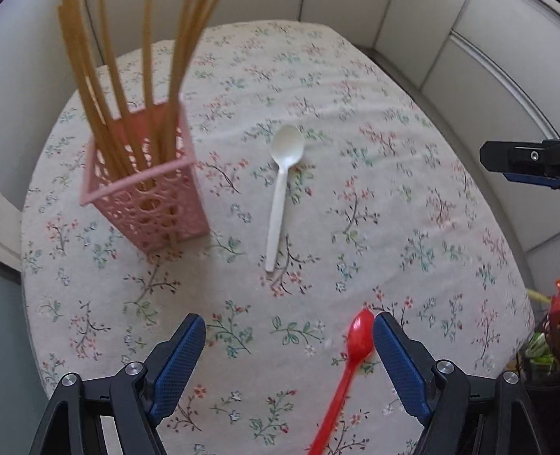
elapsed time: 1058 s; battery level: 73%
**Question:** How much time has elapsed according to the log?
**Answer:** The elapsed time is 1058 s.

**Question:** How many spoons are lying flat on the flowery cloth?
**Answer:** Two spoons are lying on the cloth.

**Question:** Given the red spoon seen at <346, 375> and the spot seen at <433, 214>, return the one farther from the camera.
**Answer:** spot seen at <433, 214>

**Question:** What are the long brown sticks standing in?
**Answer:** The brown sticks are standing in a pink basket with holes in its sides.

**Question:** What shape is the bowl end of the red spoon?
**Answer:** The bowl end of the red spoon is oval.

